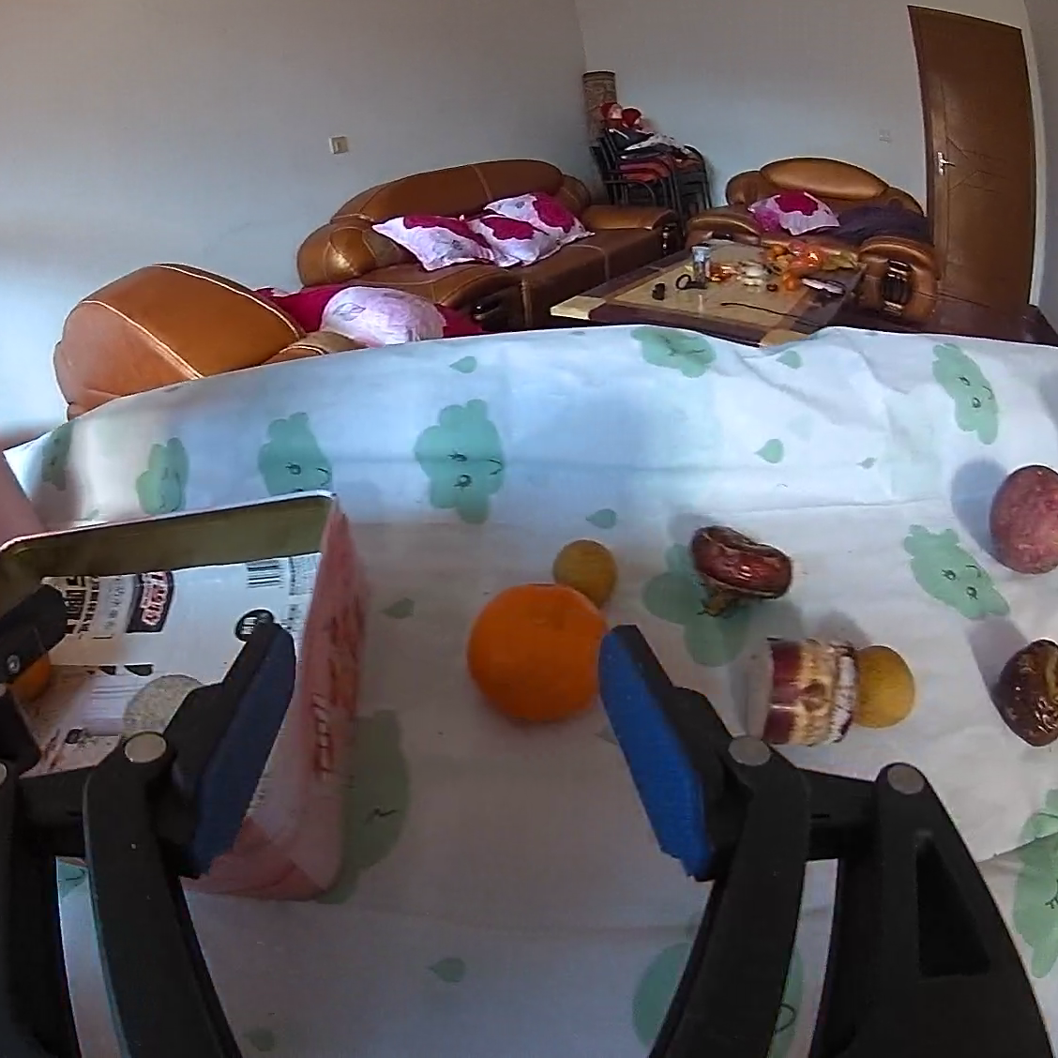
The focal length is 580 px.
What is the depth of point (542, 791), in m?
0.16
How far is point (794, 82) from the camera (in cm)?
266.8
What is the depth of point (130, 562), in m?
0.26
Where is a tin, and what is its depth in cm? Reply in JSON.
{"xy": [335, 684], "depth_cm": 17.8}
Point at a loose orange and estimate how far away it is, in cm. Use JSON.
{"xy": [536, 653], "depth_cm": 16.8}
